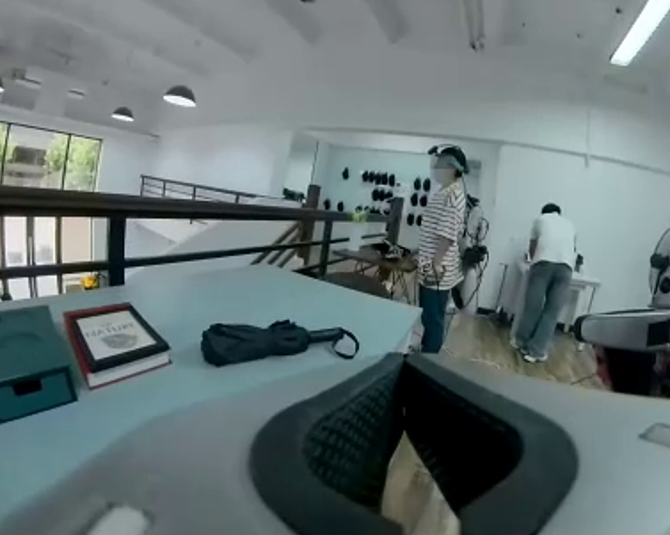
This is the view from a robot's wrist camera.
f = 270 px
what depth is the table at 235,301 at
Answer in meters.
Roughly 0.915 m.
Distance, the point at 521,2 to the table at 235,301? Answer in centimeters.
Roughly 362.1 cm.
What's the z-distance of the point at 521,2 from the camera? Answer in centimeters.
Roughly 150.6 cm.
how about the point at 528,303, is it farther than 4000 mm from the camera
No.
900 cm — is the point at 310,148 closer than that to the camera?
Yes.
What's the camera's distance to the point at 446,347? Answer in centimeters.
Roughly 224.6 cm.
